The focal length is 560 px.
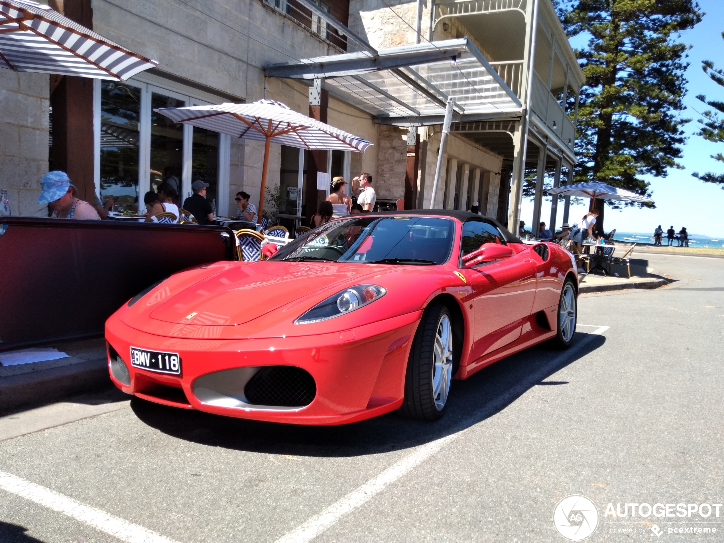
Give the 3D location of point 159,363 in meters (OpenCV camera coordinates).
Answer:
(-0.99, 0.45, 2.74)

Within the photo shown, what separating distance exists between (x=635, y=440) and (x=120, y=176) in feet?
25.4

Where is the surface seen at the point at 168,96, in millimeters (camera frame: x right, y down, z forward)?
(-3179, -2873, 9195)

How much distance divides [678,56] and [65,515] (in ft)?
121

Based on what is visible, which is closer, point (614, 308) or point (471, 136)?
point (614, 308)

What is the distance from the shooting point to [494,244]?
3.83 m

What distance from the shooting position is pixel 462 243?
3900 millimetres

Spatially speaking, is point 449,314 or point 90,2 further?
point 90,2

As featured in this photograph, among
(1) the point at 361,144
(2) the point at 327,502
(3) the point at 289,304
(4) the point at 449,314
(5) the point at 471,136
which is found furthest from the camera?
(5) the point at 471,136

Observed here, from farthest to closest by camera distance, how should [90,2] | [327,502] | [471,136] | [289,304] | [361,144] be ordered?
[471,136], [361,144], [90,2], [289,304], [327,502]

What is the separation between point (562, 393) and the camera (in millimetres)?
3977

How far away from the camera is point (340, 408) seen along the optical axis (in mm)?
2654

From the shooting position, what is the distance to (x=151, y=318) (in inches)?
120

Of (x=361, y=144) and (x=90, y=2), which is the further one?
(x=361, y=144)

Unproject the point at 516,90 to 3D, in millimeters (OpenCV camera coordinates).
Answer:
(4166, -4902, 15172)

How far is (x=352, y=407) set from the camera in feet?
8.81

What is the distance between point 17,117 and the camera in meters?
6.66

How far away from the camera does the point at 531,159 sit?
24.0 metres

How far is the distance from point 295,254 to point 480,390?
163 centimetres

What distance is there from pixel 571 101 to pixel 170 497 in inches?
1501

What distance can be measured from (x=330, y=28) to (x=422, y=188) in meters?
4.90

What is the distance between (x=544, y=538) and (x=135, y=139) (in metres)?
8.33

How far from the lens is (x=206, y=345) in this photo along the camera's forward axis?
2660 mm
